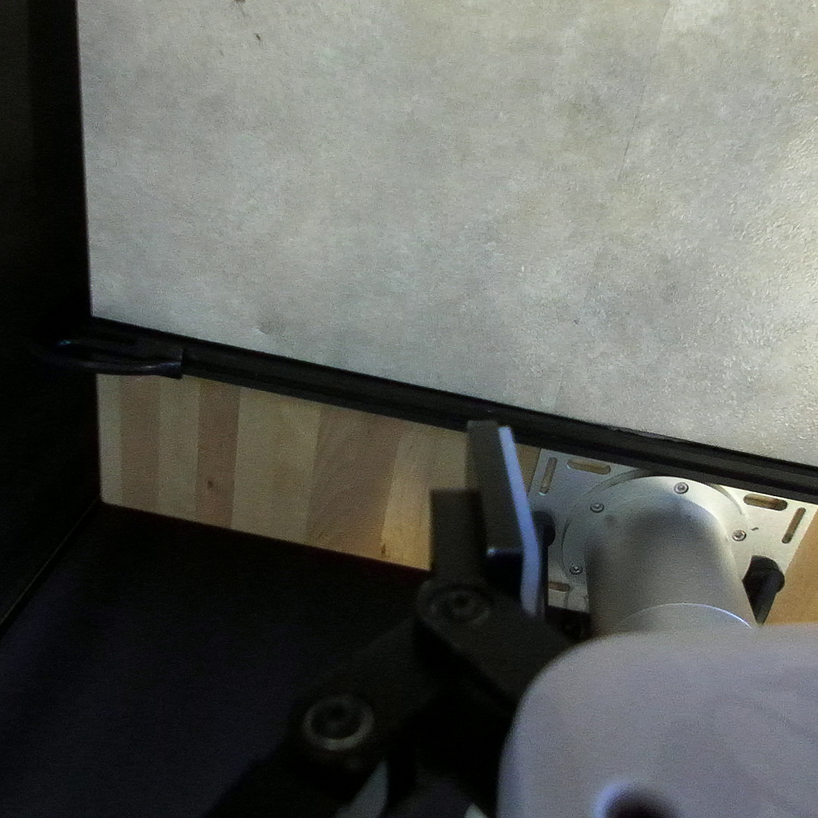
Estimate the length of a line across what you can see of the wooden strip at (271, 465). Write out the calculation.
Actual span ≈ 5.6 cm
Opposite edges: (236, 459), (312, 472)
Span in pixels = √((312 − 236)² + (472 − 459)²) = 77 px
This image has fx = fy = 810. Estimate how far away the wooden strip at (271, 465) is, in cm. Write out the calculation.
Distance = focal length × actual span ÷ span in pixels = 810 × 5.6 ÷ 77 = 58.9 cm
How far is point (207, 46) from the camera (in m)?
0.438
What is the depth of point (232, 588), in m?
0.924
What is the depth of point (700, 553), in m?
0.475
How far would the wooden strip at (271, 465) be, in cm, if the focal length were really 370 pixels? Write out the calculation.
Distance = focal length × actual span ÷ span in pixels = 370 × 5.6 ÷ 77 = 26.9 cm
